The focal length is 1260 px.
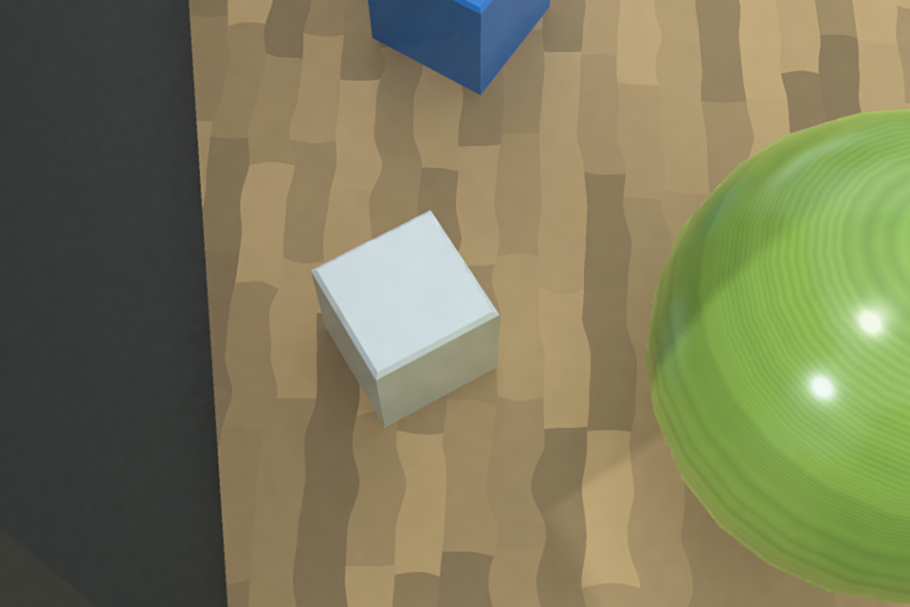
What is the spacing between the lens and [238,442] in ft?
0.814

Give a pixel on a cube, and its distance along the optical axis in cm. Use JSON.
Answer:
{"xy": [408, 317], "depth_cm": 23.1}

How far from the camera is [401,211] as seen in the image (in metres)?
0.271

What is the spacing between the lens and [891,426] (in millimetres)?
176

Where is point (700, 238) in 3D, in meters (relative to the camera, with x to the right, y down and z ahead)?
(0.040, -0.010, 0.202)

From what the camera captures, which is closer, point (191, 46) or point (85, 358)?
point (85, 358)

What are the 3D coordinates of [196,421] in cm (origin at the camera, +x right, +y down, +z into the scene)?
(-4.7, 2.1, 22.7)

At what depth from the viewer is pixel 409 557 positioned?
237 mm

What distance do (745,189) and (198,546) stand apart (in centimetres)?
10.8

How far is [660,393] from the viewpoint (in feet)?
0.678

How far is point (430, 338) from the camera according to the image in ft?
0.751

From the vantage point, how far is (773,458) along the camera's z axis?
0.186 metres

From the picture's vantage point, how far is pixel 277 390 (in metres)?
0.253

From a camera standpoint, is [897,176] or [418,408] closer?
[897,176]

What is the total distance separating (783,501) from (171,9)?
0.532 ft

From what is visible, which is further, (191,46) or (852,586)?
(191,46)

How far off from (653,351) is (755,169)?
3.4 centimetres

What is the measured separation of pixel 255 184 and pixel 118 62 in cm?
7.6
